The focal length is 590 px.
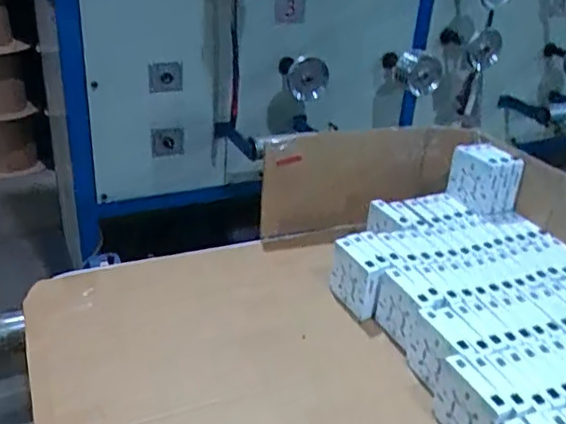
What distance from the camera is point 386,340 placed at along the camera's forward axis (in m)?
0.802

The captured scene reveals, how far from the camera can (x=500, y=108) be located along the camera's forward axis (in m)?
2.099

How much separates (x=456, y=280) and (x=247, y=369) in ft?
0.978

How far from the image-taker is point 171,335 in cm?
78.5

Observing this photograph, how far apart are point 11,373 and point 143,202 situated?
566mm

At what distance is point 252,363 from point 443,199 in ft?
1.433

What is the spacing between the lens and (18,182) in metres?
2.590

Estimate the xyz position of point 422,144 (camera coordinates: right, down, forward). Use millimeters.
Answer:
(240, -117, 1021)

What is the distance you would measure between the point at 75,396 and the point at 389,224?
512 millimetres

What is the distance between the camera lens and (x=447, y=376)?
68.1 centimetres

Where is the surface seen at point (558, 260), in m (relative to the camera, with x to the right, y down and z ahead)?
(0.390, 0.069, 0.841)

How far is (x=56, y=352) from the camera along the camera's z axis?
75.9 cm

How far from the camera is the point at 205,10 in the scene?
5.213ft

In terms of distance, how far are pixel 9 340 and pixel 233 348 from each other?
0.955m

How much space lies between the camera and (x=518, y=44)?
2.006 meters

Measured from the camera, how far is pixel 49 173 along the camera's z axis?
2.665m

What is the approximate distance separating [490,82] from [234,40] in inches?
39.49

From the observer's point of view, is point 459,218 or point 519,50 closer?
point 459,218

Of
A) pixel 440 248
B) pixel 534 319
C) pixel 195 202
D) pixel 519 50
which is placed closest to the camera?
pixel 534 319

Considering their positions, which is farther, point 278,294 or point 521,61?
point 521,61

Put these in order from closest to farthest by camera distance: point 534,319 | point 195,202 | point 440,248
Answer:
1. point 534,319
2. point 440,248
3. point 195,202

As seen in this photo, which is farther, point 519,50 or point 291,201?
point 519,50

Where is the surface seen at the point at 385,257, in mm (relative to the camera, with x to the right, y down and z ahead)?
(143, 64, 827)
